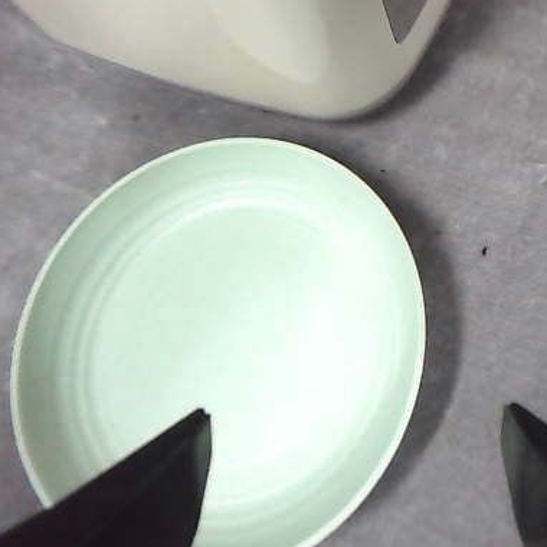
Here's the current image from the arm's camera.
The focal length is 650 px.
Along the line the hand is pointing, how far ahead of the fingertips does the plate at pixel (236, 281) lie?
7.7 inches
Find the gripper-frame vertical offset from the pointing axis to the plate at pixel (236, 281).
2.0 inches down
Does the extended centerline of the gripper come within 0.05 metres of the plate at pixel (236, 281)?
No
